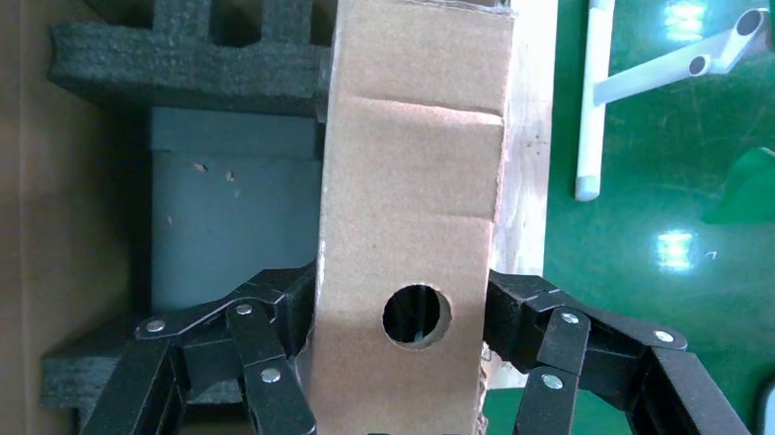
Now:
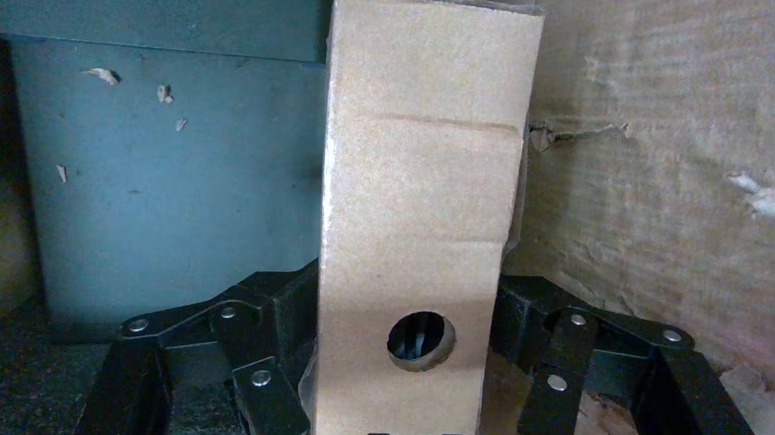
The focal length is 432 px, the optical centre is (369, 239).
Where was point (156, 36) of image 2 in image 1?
[229, 147]
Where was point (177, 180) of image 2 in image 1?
[233, 225]
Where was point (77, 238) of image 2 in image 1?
[172, 259]
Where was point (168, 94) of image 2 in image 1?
[232, 176]
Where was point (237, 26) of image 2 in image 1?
[272, 141]
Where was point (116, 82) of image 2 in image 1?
[205, 171]
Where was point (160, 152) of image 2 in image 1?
[225, 209]
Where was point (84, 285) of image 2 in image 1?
[173, 289]
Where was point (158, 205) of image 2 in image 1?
[221, 240]
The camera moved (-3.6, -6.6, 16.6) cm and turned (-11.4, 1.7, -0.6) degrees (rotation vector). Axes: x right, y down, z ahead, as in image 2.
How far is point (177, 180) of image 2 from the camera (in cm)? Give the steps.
Match in image 1: (233, 225)
Lens distortion: small
With the camera's turn undone = (233, 225) rotated by (11.4, -1.7, 0.6) degrees = (215, 135)
Parallax in y = 135 - 180 = -45 px
Pixels from centre = 135 - 239 = -104 px
Depth = (focal length × move down - pixels from centre × move ahead) / parallax = (432 × (-6.6) - (-104) × 16.6) / (-45) = (-2851.2 - (-1726.4)) / (-45) = -1124.8 / (-45) = 25.0 cm
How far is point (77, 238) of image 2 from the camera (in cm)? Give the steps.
Match in image 1: (172, 259)
Lens distortion: small
With the camera's turn undone = (172, 259) rotated by (11.4, -1.7, 0.6) degrees = (154, 170)
Parallax in x = 154 - 77 = 77 px
Pixels from centre = 154 - 369 = -215 px
Depth = (focal length × move right - pixels from centre × move ahead) / parallax = (432 × (-3.6) - (-215) × 16.6) / 77 = (-1555.2 - (-3569)) / 77 = 2013.8 / 77 = 26.2 cm
